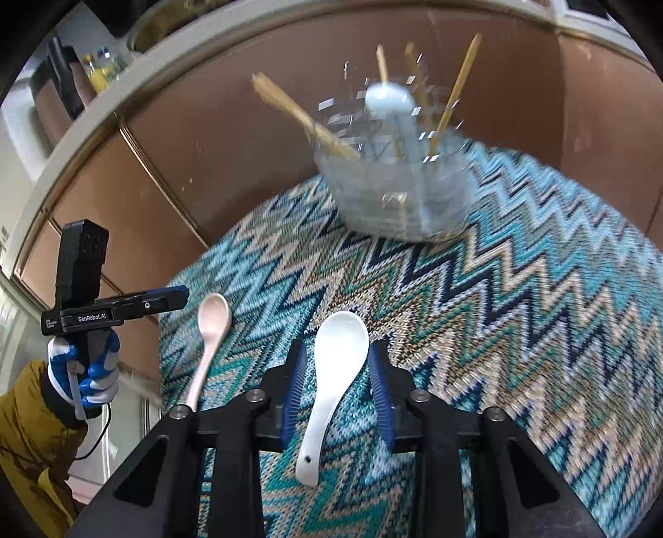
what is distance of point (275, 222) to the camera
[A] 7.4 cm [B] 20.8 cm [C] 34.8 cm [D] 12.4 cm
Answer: C
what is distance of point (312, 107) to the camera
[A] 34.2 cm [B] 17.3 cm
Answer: A
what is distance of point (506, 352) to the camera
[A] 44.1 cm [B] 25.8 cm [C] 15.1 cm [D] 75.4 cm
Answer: C
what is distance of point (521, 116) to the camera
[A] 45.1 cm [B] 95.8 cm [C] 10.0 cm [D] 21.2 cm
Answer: A
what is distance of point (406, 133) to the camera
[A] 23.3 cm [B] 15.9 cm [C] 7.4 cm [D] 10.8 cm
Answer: B
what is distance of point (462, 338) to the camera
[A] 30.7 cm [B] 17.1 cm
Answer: B
